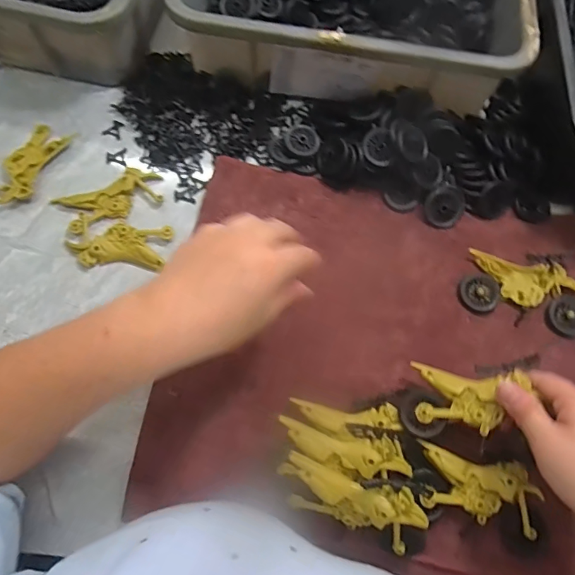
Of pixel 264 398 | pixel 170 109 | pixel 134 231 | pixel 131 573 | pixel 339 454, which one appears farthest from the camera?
pixel 170 109

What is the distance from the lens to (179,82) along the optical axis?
49.7cm

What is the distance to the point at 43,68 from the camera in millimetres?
489

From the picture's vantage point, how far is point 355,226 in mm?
456

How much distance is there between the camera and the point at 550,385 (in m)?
0.347

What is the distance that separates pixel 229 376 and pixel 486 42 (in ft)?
1.518

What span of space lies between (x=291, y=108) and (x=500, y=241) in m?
0.266

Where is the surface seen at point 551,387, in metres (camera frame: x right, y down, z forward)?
(0.200, 0.076, 0.345)

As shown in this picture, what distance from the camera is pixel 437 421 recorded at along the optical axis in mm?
366

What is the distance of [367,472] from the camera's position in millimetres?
342

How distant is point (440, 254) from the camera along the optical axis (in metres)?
0.447

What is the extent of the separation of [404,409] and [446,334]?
0.281 ft

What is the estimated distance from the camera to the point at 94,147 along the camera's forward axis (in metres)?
0.476

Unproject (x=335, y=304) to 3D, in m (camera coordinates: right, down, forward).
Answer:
(0.045, 0.016, 0.421)

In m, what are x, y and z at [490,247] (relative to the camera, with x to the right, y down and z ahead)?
(0.202, -0.040, 0.450)

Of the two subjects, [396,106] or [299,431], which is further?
[396,106]

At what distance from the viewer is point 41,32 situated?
0.443m

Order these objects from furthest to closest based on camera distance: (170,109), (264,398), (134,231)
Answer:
(170,109)
(134,231)
(264,398)

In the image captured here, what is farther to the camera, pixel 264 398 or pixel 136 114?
pixel 136 114

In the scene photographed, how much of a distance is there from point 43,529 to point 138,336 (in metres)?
0.208

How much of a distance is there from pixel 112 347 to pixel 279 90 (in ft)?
1.177

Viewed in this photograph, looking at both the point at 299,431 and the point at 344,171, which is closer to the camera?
the point at 299,431

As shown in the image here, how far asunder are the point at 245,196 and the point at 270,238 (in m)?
0.169
